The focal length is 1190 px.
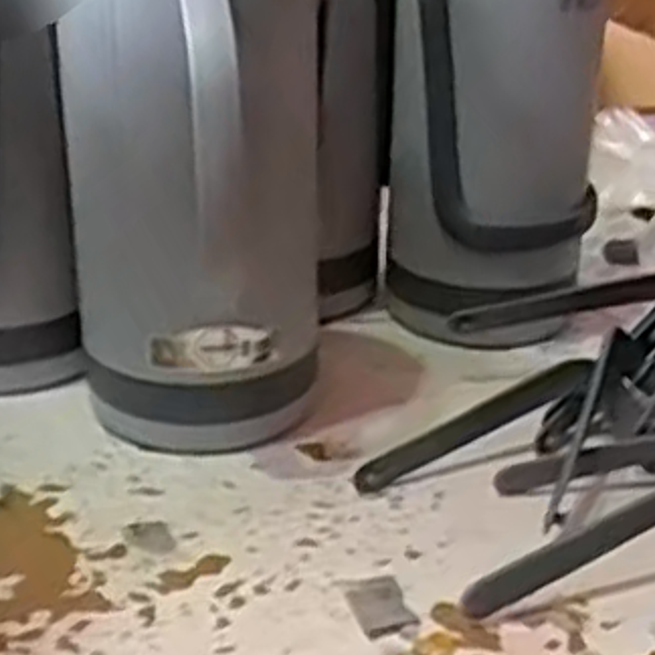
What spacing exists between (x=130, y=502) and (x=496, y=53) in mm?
398

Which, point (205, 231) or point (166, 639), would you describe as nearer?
point (166, 639)

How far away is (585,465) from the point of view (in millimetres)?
772

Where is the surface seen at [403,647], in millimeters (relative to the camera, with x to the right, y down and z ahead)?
(40, 171, 622)

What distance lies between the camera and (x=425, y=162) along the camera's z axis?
2.971 ft

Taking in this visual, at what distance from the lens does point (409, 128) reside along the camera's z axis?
2.986 ft

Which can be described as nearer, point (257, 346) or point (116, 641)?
point (116, 641)

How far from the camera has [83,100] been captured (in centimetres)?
71.1

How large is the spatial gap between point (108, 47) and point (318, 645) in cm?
34.8

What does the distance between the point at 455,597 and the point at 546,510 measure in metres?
0.092

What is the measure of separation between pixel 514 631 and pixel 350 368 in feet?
1.165

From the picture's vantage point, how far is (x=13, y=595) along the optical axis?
659 mm

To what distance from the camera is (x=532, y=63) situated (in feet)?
2.743

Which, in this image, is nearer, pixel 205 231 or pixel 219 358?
pixel 205 231

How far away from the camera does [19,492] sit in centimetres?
74.9

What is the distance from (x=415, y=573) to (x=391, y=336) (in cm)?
32.1

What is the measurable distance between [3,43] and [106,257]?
14.0 cm

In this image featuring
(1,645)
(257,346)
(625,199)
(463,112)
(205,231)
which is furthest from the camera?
(625,199)

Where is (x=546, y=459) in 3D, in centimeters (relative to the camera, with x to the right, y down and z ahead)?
(14.6, 8.8, 78.0)

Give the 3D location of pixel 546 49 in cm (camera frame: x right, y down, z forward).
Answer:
(15.4, -19.5, 83.5)

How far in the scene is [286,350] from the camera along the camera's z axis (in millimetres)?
791

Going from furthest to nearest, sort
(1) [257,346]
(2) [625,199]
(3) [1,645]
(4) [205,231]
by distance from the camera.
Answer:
(2) [625,199], (1) [257,346], (4) [205,231], (3) [1,645]

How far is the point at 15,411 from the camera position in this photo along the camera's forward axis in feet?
2.757
